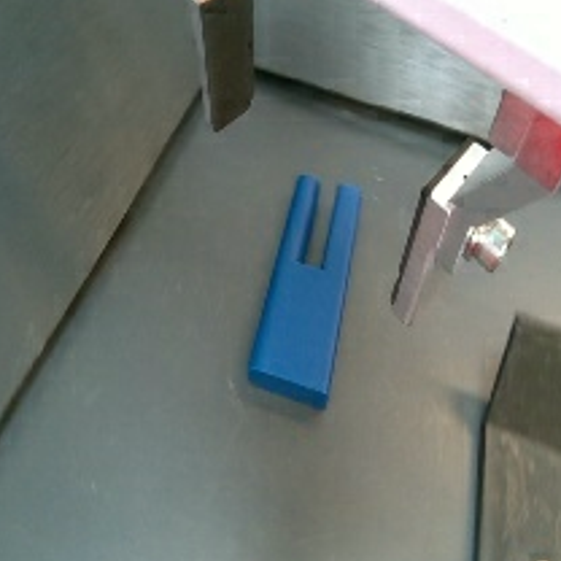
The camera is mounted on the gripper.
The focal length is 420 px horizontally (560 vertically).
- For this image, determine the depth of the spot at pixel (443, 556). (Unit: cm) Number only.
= 17.5
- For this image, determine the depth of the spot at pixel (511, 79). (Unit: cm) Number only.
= 6.7
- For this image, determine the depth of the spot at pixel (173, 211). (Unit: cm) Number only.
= 25.3
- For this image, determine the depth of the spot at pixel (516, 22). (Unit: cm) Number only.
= 6.3
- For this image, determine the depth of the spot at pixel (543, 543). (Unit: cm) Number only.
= 17.1
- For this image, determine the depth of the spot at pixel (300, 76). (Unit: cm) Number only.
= 29.7
